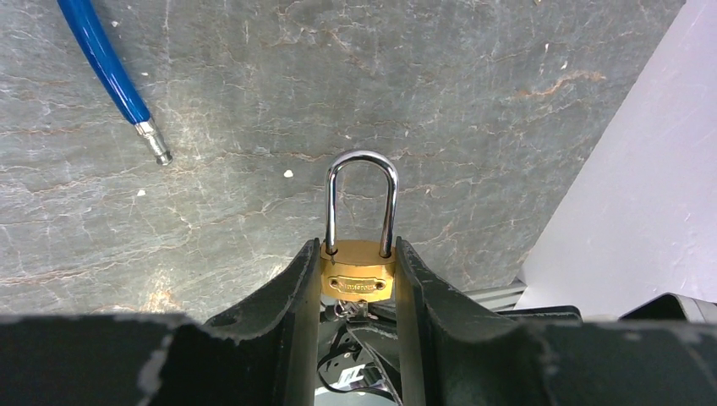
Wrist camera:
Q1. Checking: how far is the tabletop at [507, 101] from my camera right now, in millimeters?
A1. 375 millimeters

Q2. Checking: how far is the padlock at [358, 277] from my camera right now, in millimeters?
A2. 103 millimeters

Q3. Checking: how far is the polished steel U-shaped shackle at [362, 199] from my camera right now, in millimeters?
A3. 334 millimeters

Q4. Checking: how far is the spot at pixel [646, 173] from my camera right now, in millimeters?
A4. 524 millimeters

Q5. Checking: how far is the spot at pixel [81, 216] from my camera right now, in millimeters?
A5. 217 millimeters

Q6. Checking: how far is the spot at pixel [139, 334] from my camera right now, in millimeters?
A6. 33 millimeters

